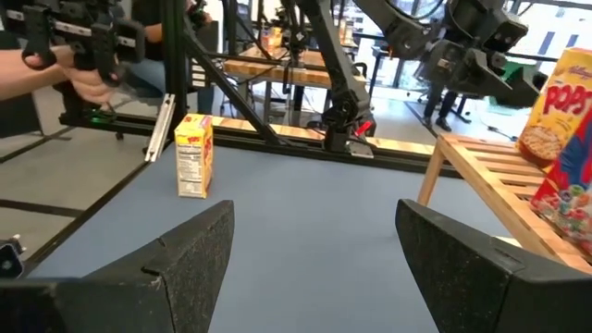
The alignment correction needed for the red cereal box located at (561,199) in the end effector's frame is 195 mm right and 50 mm down.
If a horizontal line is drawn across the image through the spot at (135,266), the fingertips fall above it.
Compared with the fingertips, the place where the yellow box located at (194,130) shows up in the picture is higher.
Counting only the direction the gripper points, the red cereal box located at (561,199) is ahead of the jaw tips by 107 mm.
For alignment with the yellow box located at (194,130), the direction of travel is left.
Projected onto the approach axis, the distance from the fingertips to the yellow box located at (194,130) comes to 339 mm.
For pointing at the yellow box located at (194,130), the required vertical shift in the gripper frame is down.
